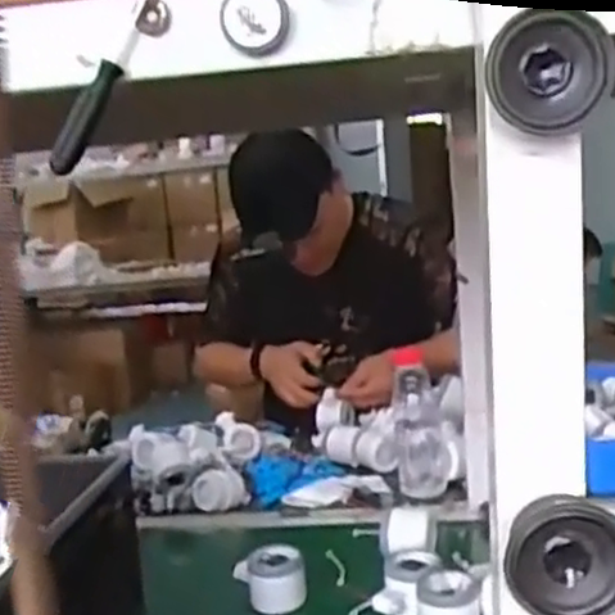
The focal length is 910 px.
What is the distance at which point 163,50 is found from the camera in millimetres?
442

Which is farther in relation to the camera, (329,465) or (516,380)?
(329,465)

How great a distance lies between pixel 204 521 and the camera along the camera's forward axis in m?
1.192

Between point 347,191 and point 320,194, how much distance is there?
17.9cm

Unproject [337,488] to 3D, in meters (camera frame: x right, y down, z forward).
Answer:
(0.040, 0.243, 1.222)

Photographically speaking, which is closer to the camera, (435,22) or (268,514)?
(435,22)

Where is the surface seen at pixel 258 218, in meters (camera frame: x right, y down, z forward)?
(-0.078, -0.142, 1.467)

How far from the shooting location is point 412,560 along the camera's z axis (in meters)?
0.916

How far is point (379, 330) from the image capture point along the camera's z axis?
5.575ft

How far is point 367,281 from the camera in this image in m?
1.671

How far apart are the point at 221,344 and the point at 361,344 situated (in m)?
0.274

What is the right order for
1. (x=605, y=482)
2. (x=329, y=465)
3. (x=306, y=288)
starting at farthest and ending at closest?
(x=306, y=288) > (x=329, y=465) > (x=605, y=482)

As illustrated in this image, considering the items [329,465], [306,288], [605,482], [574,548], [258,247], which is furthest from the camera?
[306,288]

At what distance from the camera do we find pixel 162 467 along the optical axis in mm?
1232

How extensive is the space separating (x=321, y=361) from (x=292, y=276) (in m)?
0.168

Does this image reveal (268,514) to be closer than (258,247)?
Yes

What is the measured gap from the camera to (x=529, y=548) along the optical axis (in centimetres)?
39.3

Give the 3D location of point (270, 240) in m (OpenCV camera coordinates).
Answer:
(-0.060, -0.107, 1.464)

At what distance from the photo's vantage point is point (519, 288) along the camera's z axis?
15.77 inches

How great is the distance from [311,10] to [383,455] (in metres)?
0.952

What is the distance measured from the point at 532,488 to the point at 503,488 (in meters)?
0.013

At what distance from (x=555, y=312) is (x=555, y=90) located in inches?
3.76

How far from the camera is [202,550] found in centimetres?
122.5
